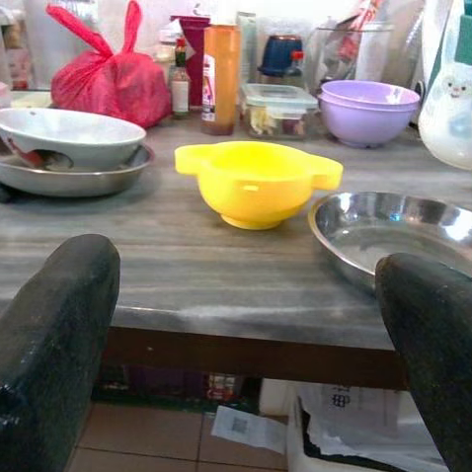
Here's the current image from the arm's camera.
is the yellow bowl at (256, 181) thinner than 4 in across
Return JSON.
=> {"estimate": false}
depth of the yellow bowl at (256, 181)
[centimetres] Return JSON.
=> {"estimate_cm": 31.6}
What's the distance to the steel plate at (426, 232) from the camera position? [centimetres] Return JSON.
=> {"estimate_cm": 34.7}
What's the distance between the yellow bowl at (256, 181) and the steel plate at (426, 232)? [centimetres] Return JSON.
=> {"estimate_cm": 15.9}
